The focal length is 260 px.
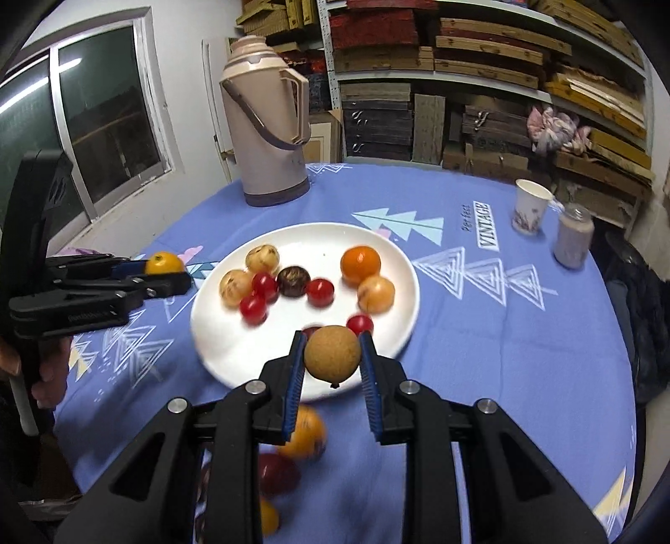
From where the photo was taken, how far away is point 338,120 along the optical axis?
124.4cm

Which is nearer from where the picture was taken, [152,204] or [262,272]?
[262,272]

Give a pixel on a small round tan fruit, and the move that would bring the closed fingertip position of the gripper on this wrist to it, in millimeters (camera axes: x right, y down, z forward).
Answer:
[332, 354], offset (0, -5, -28)

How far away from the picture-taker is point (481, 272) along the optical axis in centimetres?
30.9

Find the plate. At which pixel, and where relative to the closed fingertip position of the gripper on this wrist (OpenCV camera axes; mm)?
[209,334], offset (-136, 29, 129)

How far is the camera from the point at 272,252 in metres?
0.318

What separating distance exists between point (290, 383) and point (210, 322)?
23.4 cm

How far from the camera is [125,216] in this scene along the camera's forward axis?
0.993 meters

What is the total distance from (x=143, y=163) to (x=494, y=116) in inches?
74.35

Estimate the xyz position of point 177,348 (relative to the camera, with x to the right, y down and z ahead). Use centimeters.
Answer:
(-19.0, 9.0, 26.9)

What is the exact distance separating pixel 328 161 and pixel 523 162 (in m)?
1.072

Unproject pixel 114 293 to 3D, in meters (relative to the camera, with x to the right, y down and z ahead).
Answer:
(-0.123, 0.010, 0.107)

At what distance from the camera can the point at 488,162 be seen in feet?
3.391

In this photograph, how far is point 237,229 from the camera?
18.67 inches

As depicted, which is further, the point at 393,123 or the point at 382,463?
the point at 393,123

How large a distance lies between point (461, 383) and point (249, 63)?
0.593m

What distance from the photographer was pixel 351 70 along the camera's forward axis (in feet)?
3.385

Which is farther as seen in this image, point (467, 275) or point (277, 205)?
point (277, 205)

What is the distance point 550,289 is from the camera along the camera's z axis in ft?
0.859
